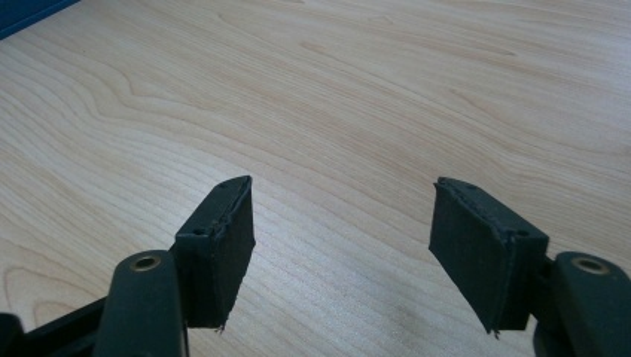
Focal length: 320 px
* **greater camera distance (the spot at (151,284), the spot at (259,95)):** the spot at (259,95)
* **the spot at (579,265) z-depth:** 6.4 centimeters
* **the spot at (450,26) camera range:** 24.8 centimeters
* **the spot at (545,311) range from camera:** 6.5 centimeters
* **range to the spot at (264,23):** 26.8 centimeters
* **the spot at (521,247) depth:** 6.7 centimeters
